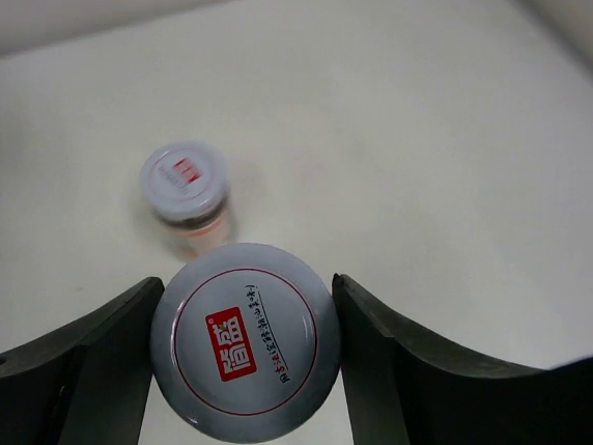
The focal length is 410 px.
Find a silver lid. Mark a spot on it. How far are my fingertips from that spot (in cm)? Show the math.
Where the fingertips would meet: at (248, 285), depth: about 14.9 cm
Silver lid: at (246, 328), depth: about 11.7 cm
Ahead = object depth - fingertip depth = 11.7 - 14.9 = -3.2 cm
Right of the fingertips: about 0.0 cm
Down from the fingertips: about 0.8 cm
Distance = sqrt(ahead^2 + right^2 + down^2) = sqrt((-3.2)^2 + 0.0^2 + 0.8^2) = 3.3 cm
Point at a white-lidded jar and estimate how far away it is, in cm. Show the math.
Location: (184, 174)
Edges: (155, 213), (228, 180)
Size in pixels = sqrt((228 - 155)^2 + (213 - 180)^2) = 80 px
Real size: about 5.5 cm
Depth = focal length * real size / size in pixels = 410 * 5.5 / 80 = 28.2 cm
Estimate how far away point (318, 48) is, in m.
0.47
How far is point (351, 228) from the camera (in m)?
0.36
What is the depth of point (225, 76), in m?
0.45
